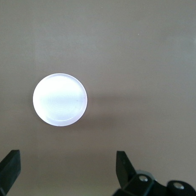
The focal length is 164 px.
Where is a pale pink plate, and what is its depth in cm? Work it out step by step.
Pixel: (60, 99)
Endpoints: (33, 99), (87, 99)
Apparent size = 87 − 33 = 54 px
True size ≈ 18.6 cm
Depth = focal length × true size ÷ apparent size = 164 × 18.6 ÷ 54 = 56.5 cm
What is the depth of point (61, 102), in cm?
57.6
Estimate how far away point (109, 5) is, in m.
0.529
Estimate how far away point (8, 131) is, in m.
0.592
